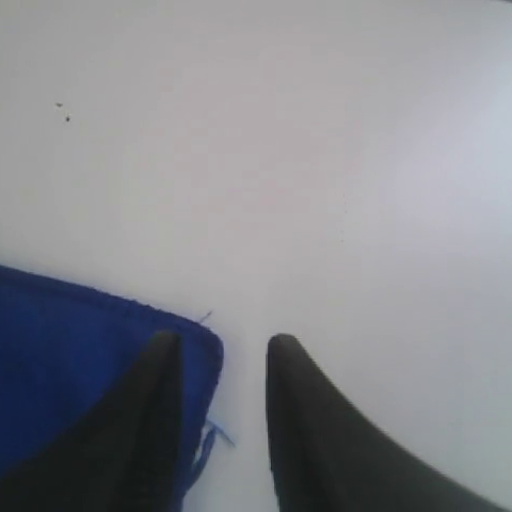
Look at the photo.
<question>Sideways move to line up with the blue towel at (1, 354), please. Give it in cm. Number only. Positive means right.</question>
<answer>-7.0</answer>
<question>How much approach distance remains between the fingertips and the blue towel in cm? Number only.</question>
<answer>4.4</answer>
